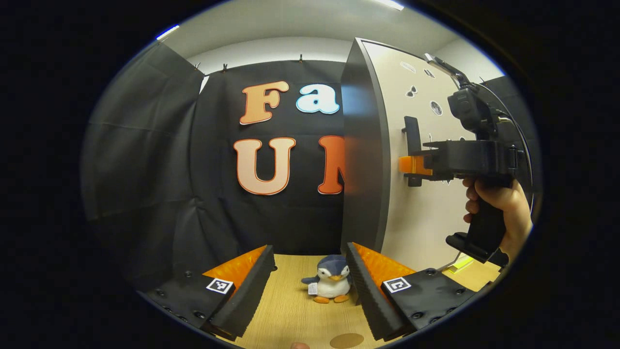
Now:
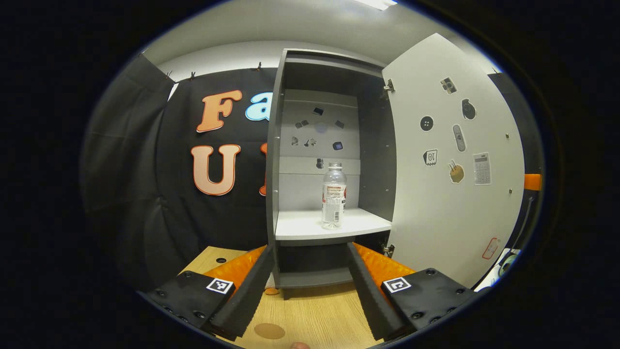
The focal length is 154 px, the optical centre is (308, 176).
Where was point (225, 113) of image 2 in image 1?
[273, 104]
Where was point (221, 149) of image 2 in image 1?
[272, 143]
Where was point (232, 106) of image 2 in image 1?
[279, 97]
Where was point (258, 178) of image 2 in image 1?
[316, 174]
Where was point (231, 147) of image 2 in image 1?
[285, 140]
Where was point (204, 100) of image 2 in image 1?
[245, 91]
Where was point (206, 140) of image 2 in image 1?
[251, 134]
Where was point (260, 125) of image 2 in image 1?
[314, 117]
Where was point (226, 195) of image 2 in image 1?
[279, 194]
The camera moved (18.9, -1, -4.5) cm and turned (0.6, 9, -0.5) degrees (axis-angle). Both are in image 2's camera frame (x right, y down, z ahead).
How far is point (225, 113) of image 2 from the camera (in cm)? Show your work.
In image 1: (273, 104)
Lens distortion: too large to triangulate
Estimated depth ≈ 75.5 cm
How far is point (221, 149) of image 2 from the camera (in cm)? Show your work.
In image 1: (272, 143)
Lens distortion: too large to triangulate
Estimated depth ≈ 74.7 cm
